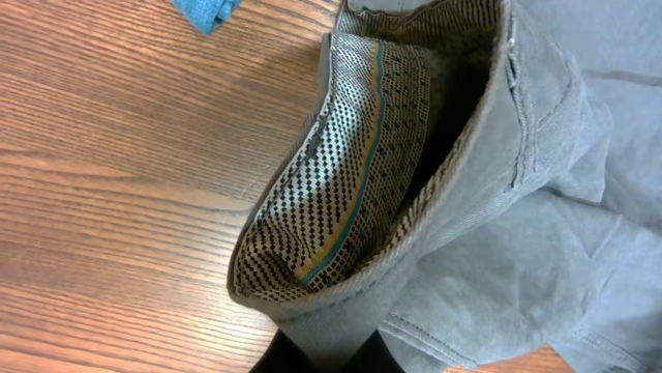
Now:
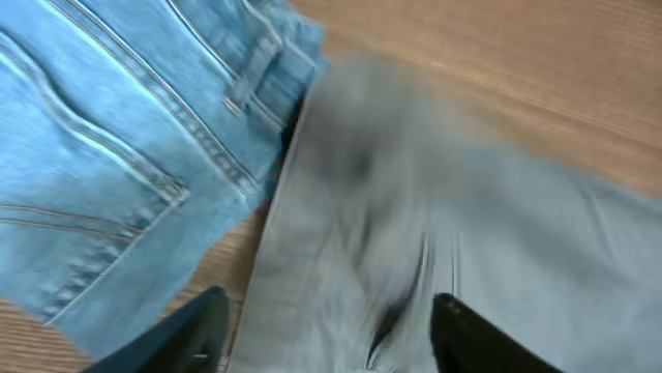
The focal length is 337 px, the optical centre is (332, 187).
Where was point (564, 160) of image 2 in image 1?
out of view
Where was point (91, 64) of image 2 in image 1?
out of view
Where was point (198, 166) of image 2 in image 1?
out of view
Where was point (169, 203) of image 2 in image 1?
out of view
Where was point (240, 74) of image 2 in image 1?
out of view
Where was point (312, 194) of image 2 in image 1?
out of view
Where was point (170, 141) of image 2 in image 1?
out of view
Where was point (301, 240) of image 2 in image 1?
out of view
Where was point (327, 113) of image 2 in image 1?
out of view
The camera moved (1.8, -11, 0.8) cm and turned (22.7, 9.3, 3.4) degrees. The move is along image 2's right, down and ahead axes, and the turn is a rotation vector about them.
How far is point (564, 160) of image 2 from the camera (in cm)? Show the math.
Match in image 1: out of view, so can't triangulate
Depth ≈ 31.2 cm
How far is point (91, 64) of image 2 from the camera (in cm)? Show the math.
Match in image 1: out of view, so can't triangulate
Depth ≈ 17.5 cm
